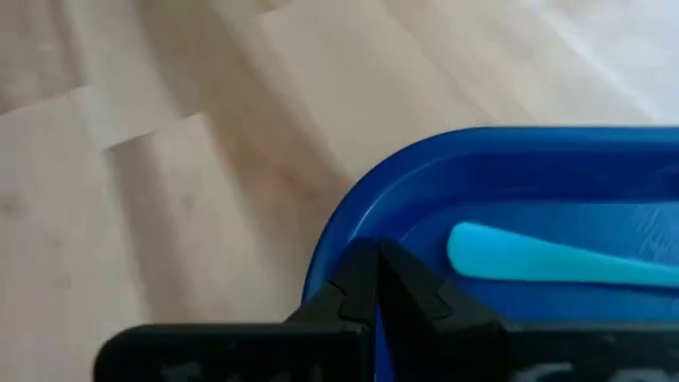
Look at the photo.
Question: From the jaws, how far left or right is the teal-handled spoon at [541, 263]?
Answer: 2.2 inches to the right

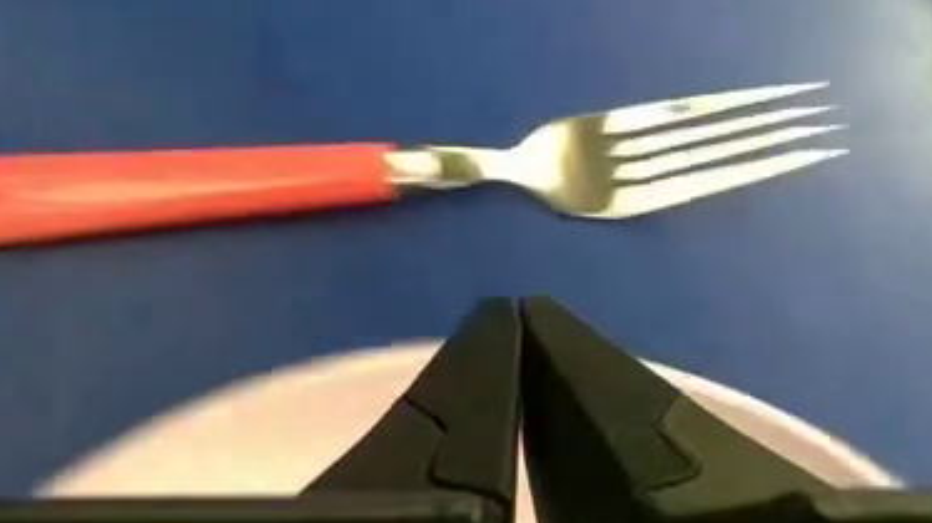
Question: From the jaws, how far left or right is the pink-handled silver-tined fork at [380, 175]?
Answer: 1.0 inches to the left

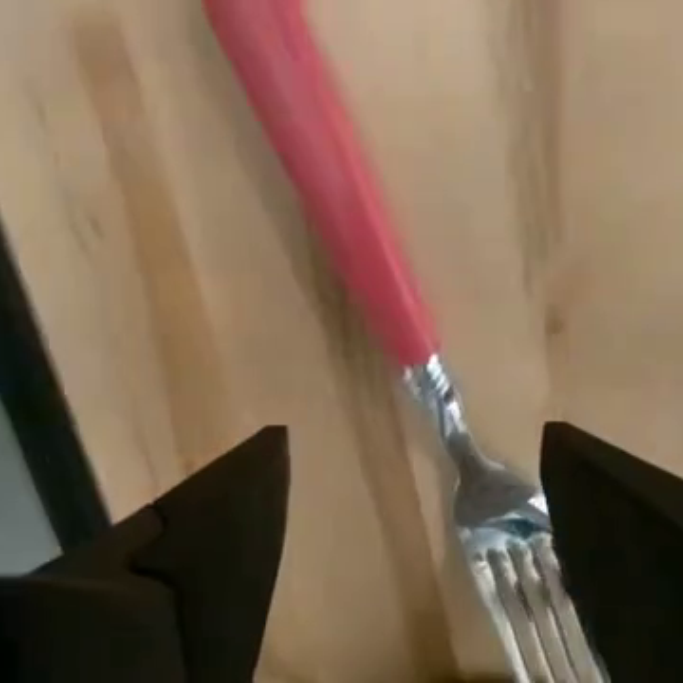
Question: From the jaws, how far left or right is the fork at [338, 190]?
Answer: 0.6 inches to the left

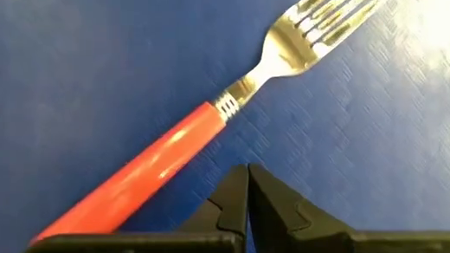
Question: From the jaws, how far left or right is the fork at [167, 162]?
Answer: 1.3 inches to the left

